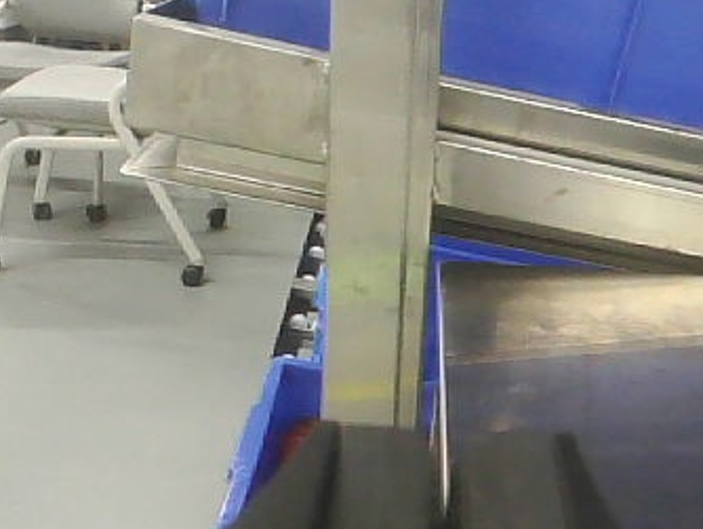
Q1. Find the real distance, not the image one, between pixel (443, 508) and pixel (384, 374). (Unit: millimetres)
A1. approx. 555 mm

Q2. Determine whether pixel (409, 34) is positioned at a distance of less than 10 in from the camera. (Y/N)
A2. N

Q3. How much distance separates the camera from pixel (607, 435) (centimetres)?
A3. approx. 42.4 cm

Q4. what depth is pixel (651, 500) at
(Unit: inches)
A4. approx. 14.9 in

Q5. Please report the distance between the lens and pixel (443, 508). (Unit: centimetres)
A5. approx. 10.1 cm

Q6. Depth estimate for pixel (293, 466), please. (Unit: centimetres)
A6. approx. 10.8 cm

